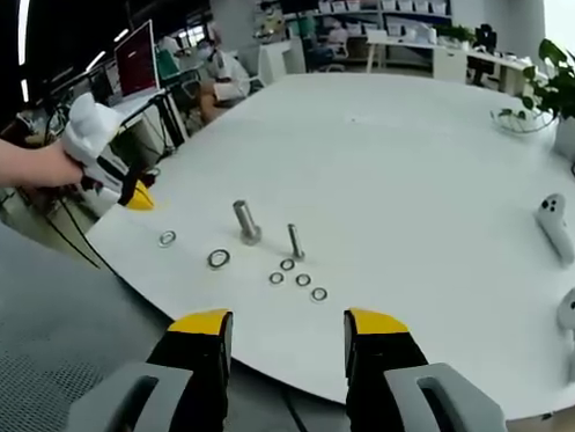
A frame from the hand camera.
The stud at column 245, row 221 is at a depth of 13in.
Point column 293, row 175 is at a depth of 18in.
Point column 370, row 37 is at a depth of 83in.
Point column 405, row 156 is at a depth of 17in.
Point column 98, row 353 is at a depth of 9in.
Point column 252, row 148 is at a depth of 22in.
Between point column 352, row 354 and point column 274, row 26, the one closer to the camera is point column 352, row 354.
